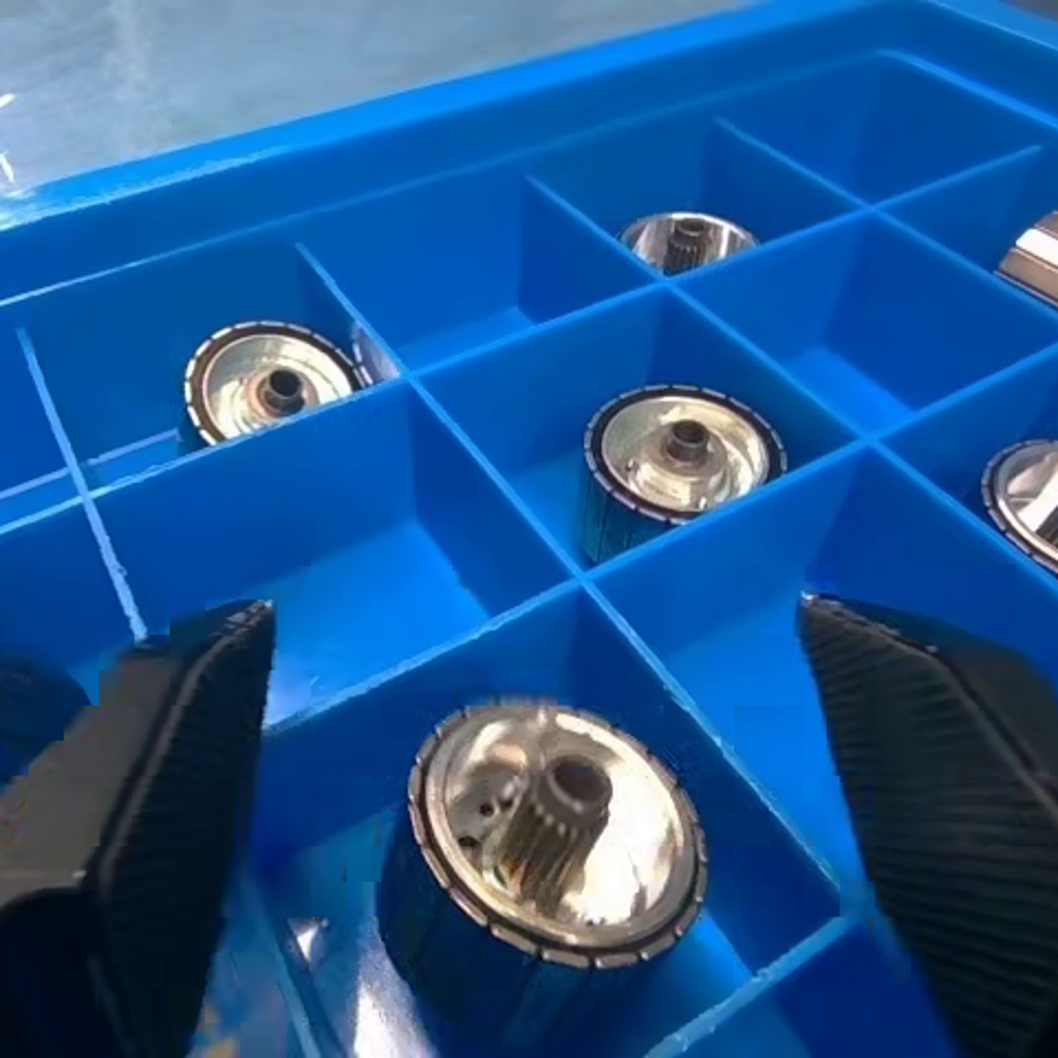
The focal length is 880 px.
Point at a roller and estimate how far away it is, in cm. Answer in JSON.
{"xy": [556, 849], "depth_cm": 9.9}
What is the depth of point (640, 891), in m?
0.097
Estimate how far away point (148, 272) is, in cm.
16.5
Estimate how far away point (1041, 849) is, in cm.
6.3
